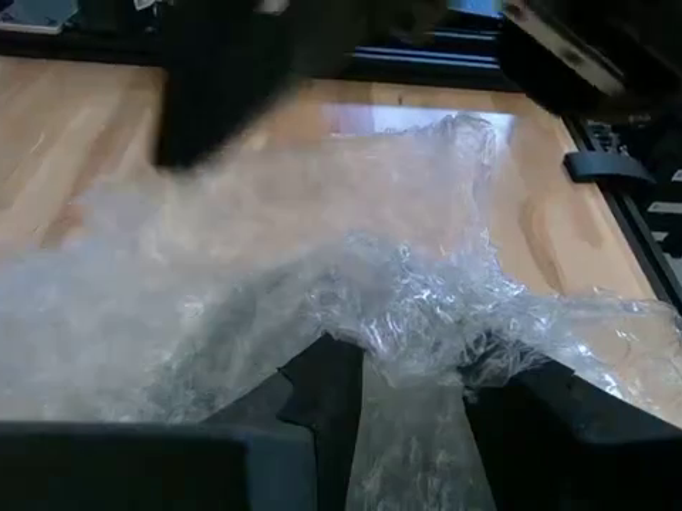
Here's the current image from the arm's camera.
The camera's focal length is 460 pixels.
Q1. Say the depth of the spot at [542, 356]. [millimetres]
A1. 77 millimetres

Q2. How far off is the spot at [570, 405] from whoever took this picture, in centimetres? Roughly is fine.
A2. 6 centimetres

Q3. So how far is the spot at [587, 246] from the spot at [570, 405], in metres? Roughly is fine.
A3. 0.23 metres

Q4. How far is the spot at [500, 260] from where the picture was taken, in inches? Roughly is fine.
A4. 10 inches

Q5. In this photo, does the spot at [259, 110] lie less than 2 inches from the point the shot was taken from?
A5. no

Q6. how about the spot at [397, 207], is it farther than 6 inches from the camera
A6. yes

